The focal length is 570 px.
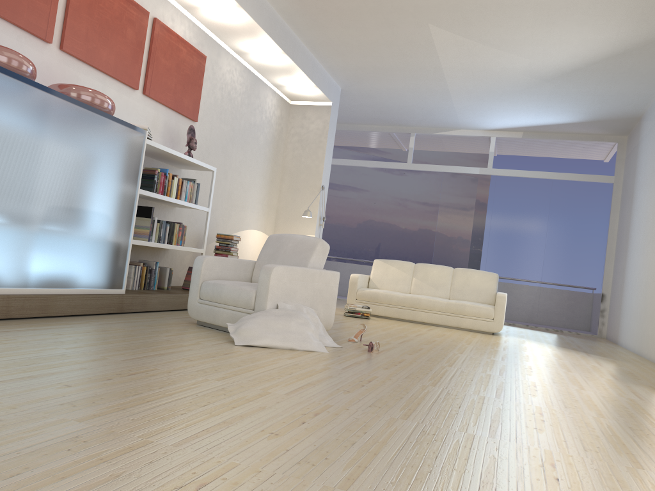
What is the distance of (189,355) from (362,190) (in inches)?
525

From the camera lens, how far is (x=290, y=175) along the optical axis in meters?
9.18

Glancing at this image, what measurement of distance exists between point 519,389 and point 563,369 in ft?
5.04

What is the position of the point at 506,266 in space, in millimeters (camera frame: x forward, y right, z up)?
(10511, 3325, -397)

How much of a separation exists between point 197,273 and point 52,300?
1116 mm

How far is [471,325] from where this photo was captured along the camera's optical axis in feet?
24.8

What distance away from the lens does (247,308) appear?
4287mm

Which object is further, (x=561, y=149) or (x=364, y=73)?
(x=561, y=149)

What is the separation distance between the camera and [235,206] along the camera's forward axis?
25.8 ft

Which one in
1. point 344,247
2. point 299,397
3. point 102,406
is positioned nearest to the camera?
point 102,406

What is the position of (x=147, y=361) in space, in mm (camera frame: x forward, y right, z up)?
(2920, -927, -598)

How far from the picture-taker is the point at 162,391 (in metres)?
2.35

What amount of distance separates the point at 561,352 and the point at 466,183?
5.15m

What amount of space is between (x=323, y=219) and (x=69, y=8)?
16.7 ft

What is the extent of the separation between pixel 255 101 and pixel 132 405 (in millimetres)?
6568

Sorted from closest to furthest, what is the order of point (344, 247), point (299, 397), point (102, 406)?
point (102, 406) < point (299, 397) < point (344, 247)

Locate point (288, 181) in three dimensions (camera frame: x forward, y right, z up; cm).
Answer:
(917, -63, 104)

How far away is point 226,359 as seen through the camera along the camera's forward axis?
128 inches

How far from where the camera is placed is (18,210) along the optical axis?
12.0 ft

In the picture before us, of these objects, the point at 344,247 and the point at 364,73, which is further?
the point at 344,247

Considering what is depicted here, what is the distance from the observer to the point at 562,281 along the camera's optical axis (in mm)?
10195

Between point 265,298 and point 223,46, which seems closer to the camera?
point 265,298

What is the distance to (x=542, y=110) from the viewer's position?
919 cm
